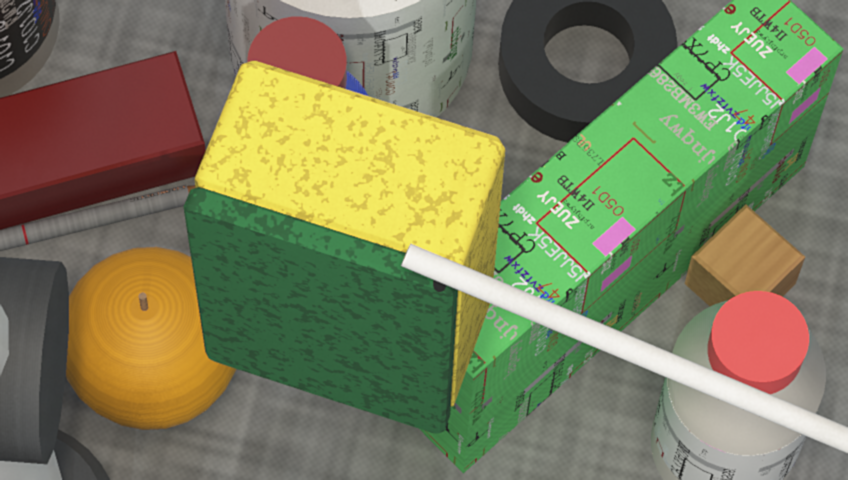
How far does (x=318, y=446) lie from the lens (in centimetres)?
102.8

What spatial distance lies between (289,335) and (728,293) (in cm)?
33.7

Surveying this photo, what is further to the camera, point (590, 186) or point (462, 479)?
point (462, 479)

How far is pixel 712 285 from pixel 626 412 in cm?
5.2

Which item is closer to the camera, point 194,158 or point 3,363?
point 3,363

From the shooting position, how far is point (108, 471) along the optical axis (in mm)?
1023

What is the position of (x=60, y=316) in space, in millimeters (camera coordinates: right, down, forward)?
(-101, 21, 842)

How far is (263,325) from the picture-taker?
2.359 feet

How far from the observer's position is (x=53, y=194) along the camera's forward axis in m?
1.04

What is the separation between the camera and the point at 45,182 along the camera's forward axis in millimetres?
1034

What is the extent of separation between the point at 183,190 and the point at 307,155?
1.273 ft

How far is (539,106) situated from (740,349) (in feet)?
0.51

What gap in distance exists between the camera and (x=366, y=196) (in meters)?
0.67

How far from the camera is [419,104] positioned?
1.05m

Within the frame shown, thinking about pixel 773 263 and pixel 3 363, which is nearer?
pixel 3 363

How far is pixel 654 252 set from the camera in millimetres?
996

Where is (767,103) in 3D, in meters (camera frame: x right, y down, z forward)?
(0.110, -0.044, 0.975)
